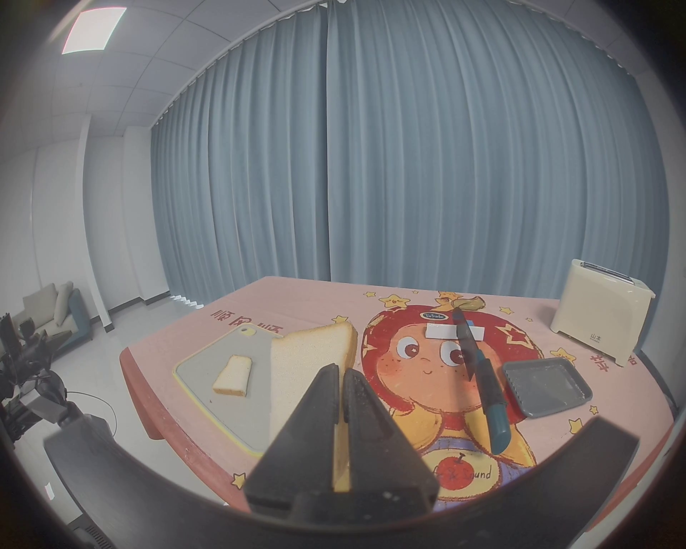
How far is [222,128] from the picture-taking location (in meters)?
1.18

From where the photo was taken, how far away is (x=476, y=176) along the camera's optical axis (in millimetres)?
756

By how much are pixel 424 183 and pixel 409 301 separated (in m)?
0.72

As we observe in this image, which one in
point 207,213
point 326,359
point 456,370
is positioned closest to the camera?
point 326,359

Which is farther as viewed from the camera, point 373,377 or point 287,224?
point 287,224

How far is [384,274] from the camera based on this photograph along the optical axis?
1139 millimetres

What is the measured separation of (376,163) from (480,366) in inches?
41.75

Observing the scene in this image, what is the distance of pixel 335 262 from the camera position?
1152mm

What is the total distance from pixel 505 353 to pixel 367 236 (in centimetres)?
90.0

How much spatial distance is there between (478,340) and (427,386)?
0.16 m

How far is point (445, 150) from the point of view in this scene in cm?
78.0

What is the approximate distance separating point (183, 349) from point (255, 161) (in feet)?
4.55

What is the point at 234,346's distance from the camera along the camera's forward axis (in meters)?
0.32

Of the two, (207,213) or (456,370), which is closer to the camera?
(456,370)

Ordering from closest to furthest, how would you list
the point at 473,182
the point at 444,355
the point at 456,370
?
the point at 456,370, the point at 444,355, the point at 473,182

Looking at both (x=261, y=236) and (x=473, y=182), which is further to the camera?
(x=261, y=236)

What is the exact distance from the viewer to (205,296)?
1.94m

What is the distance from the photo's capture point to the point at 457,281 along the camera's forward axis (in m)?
0.96

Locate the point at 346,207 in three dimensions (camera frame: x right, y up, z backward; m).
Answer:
(0.021, 0.401, -1.062)

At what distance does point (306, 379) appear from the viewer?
92 millimetres

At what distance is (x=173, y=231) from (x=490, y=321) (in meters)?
3.12

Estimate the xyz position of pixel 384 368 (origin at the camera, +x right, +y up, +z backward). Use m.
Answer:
(0.066, -0.149, -0.274)

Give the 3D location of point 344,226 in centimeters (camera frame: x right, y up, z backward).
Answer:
(0.9, 28.8, -109.5)
